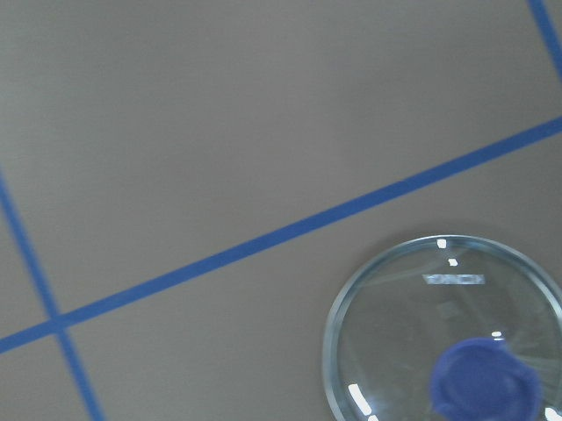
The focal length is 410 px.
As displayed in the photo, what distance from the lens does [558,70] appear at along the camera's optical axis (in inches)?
11.48

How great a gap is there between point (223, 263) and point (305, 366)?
98 mm

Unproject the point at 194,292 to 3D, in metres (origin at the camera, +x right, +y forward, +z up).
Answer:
(-0.065, 0.307, -0.061)

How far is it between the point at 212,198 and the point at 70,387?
0.183 meters

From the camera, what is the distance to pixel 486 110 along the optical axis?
29.4cm

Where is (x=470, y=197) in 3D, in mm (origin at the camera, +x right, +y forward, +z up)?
(138, 296, 11)

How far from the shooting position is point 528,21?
0.957ft

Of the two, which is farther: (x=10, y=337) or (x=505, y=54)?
(x=10, y=337)

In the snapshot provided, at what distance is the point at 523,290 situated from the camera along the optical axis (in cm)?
29.5

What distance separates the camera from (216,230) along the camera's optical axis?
0.305 meters

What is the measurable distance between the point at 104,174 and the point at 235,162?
0.331 ft

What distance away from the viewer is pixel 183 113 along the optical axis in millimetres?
306

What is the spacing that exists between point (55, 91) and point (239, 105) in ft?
0.464

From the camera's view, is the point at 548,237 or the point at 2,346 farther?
the point at 2,346

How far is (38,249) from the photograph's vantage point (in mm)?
312

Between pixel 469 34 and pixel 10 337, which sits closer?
pixel 469 34

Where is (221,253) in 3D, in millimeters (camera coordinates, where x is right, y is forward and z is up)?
(-44, 306, -31)

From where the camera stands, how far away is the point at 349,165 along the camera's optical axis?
0.987ft

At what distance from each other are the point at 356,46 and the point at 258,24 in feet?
0.244

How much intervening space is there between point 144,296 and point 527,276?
28.3cm

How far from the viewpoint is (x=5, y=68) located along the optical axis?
1.023 ft
